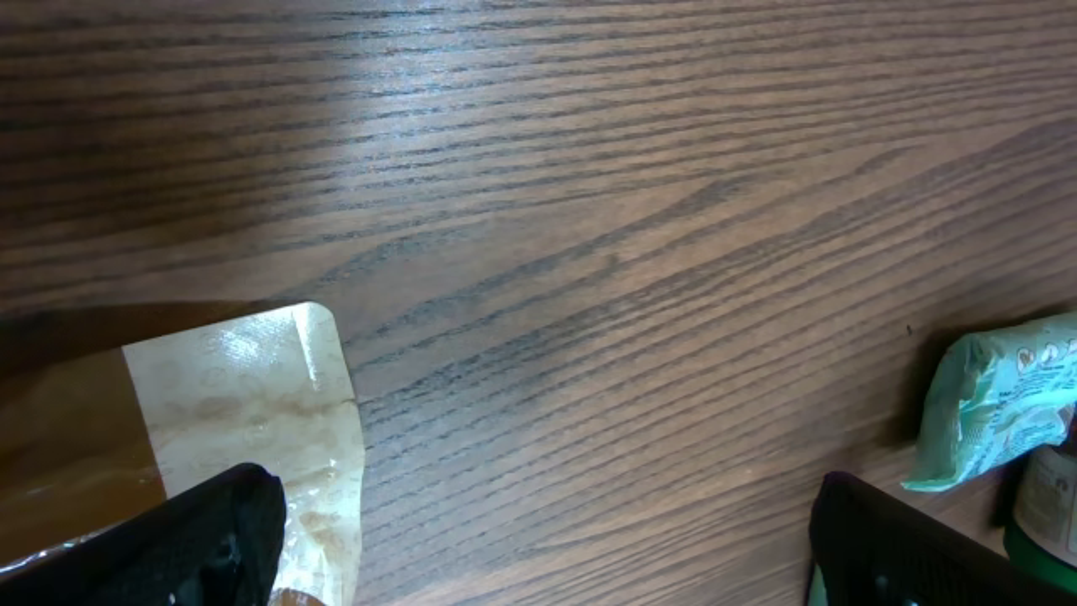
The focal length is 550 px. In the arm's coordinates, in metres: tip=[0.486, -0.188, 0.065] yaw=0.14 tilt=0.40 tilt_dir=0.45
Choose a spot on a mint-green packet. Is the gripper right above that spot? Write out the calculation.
Mint-green packet: at (1003, 384)
Spot straight below the gripper: (446, 346)
Offset right in the image: about 0.227 m
Offset up in the image: about -0.040 m
Image right, in the arm's axes = (cos(yaw), sin(yaw)) = (cos(0.14), sin(0.14)) = (0.990, 0.140)
Image up, in the arm's axes = (-sin(yaw), cos(yaw)) = (-0.140, 0.990)
Move = offset right * image right + offset up * image up = 0.227 * (0.990, 0.140) + (-0.040) * (-0.140, 0.990) = (0.230, -0.008) m
Target = tip + move = (0.486, -0.188) + (0.230, -0.008) = (0.716, -0.196) m
Length of the move = sqrt(0.230^2 + (-0.008)^2) = 0.230 m
Lined up (within 0.02 m)? 0.230 >= 0.02, so no
